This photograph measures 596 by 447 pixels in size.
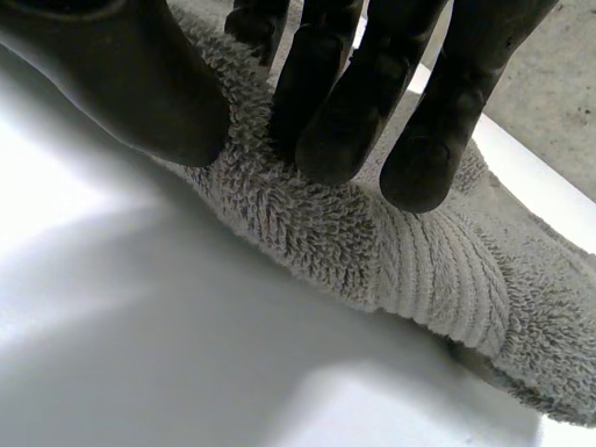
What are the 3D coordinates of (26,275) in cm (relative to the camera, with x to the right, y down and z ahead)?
(-7.3, 1.4, 11.9)

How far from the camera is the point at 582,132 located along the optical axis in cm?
59.7

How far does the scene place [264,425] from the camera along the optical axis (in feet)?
0.414

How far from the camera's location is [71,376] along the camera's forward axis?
109 mm

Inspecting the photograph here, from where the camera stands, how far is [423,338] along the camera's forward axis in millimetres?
190

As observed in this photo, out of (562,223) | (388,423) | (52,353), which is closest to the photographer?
(52,353)

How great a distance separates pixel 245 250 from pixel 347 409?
0.205ft

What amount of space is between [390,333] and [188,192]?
0.310ft

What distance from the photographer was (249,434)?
12.2cm

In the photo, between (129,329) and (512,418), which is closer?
(129,329)

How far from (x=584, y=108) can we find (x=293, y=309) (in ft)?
1.933

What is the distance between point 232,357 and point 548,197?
0.502 metres

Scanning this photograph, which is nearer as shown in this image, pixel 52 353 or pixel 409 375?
pixel 52 353

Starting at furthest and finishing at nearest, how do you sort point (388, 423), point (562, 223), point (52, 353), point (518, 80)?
point (518, 80), point (562, 223), point (388, 423), point (52, 353)

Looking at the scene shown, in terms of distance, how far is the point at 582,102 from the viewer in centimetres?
59.0

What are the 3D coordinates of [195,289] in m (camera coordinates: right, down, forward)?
(-0.032, 0.021, 0.143)

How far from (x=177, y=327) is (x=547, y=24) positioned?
64.9 cm

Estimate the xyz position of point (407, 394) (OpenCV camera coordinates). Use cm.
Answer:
(3.8, 5.9, 16.3)

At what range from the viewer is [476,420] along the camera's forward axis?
0.172 m

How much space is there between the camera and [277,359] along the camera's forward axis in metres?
0.143

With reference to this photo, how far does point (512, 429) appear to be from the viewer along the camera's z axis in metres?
0.180

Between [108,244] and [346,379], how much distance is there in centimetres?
8.8
